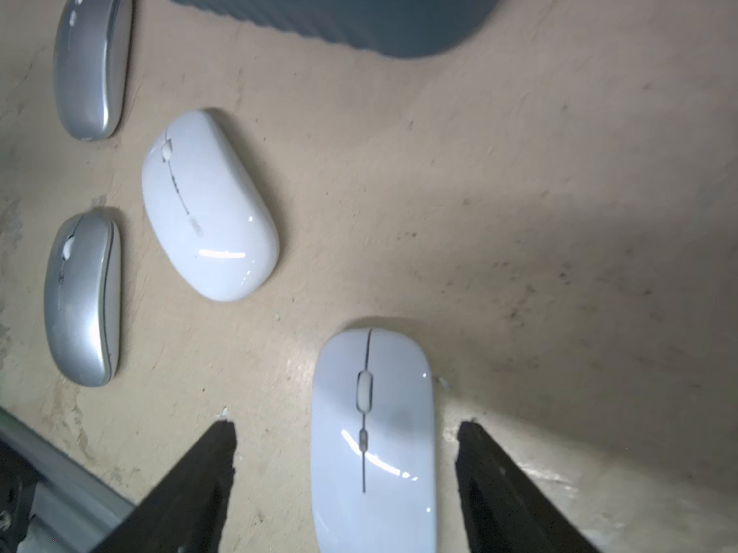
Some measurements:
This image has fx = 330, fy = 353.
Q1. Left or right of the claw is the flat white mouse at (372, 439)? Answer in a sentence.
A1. In the photo, the flat white mouse at (372, 439) is found to the right of the gripper.

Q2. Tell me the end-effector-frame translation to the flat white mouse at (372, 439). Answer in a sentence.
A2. Move 1.0 cm to the right, 3.9 cm down and 3.0 cm forward.

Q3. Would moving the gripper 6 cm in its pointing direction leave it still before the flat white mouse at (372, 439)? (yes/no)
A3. No

